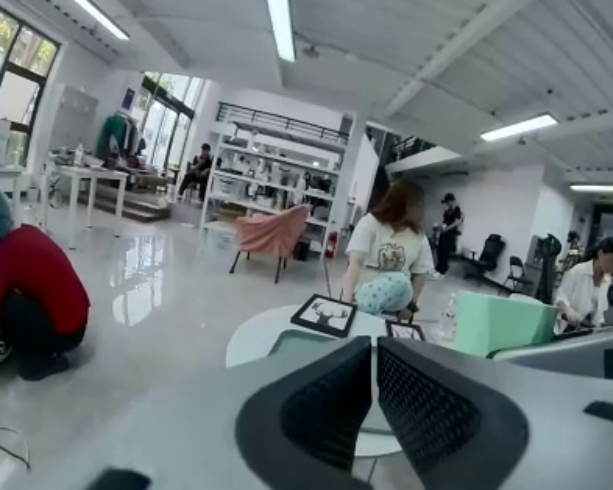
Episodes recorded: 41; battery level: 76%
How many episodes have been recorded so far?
41 episodes
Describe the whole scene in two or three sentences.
A bright, white-walled indoor space with a shiny floor has shelving, tables and chairs spread around it, and several people are working or sitting. A person with long reddish-brown hair in a white T-shirt is behind a round white table, while someone in a red top crouches at the left. A dark gripper fills the bottom of the view.
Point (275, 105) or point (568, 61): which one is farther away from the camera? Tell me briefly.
Point (275, 105).
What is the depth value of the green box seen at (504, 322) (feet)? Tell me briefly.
0.3ft, roughly.
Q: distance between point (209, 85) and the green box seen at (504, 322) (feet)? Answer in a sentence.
The distance is about 21.8ft.
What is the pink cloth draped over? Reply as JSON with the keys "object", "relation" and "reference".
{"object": "pink cloth", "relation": "on", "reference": "chair"}
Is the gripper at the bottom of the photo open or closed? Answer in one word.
Open
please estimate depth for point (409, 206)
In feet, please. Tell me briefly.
About 4.0ft.
